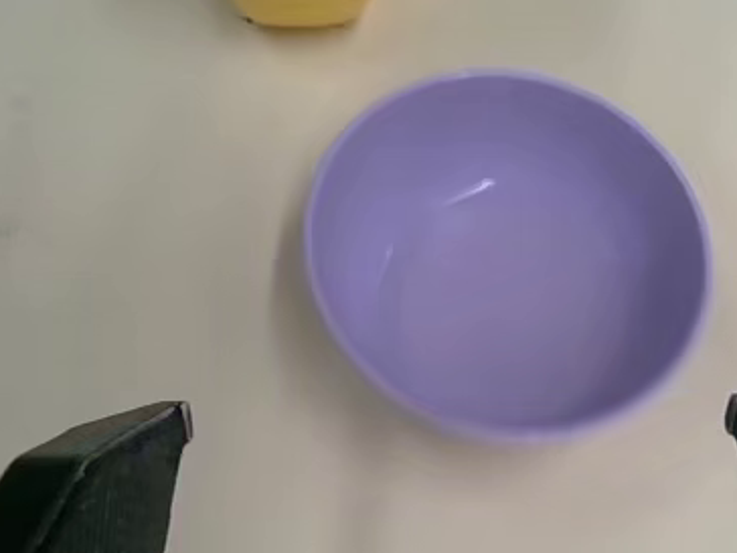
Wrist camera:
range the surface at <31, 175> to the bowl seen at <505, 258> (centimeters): 16.7
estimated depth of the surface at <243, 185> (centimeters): 29.1
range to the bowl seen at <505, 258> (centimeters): 28.1
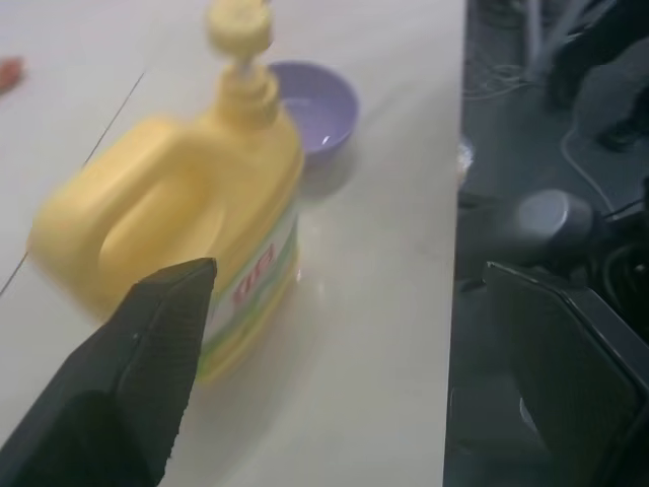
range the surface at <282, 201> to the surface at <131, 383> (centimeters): 16.1
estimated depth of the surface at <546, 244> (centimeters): 47.0
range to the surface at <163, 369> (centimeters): 7.0
